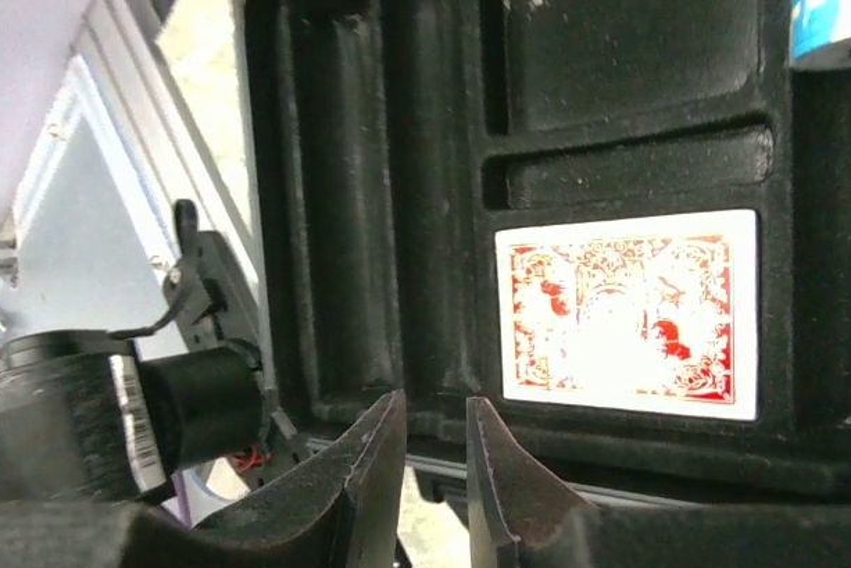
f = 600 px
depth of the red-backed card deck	8 in
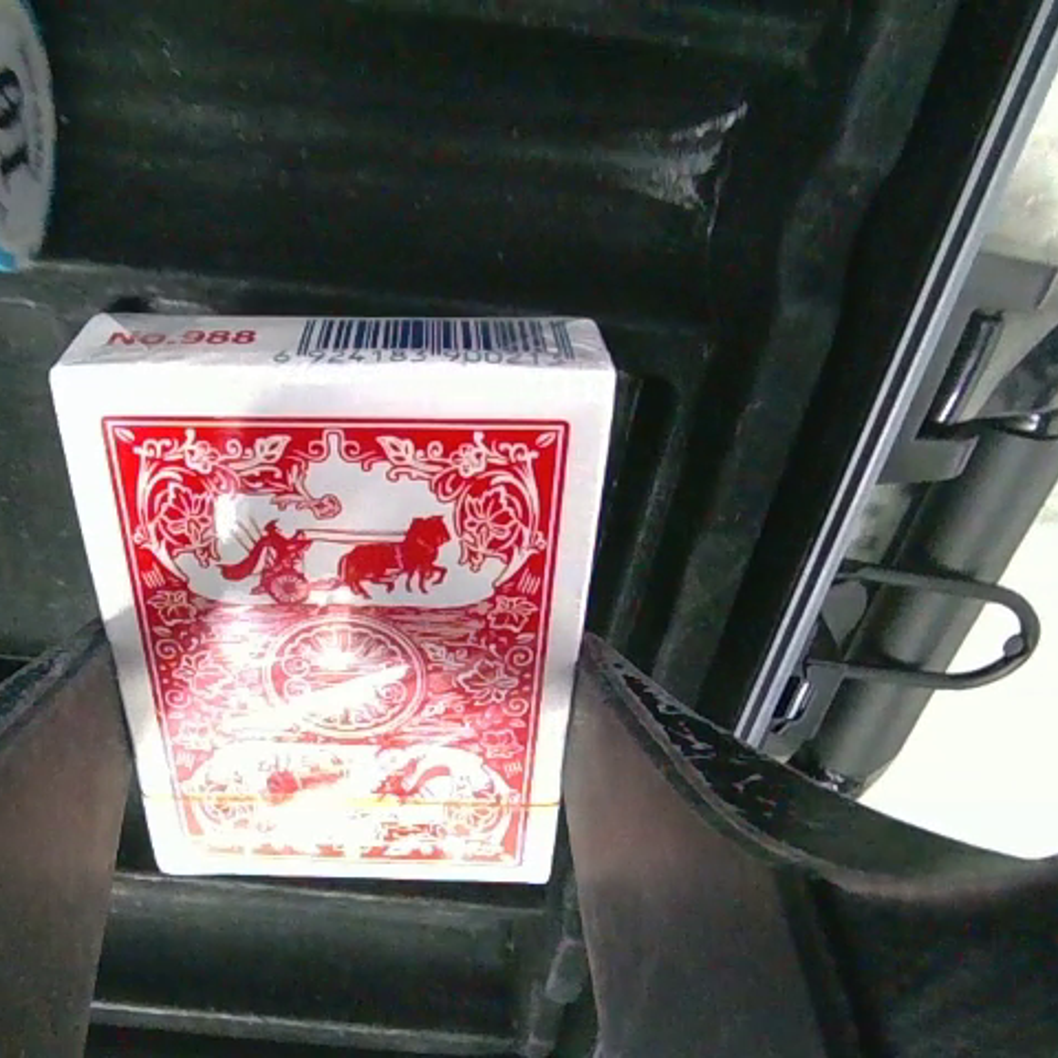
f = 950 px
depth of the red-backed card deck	5 in
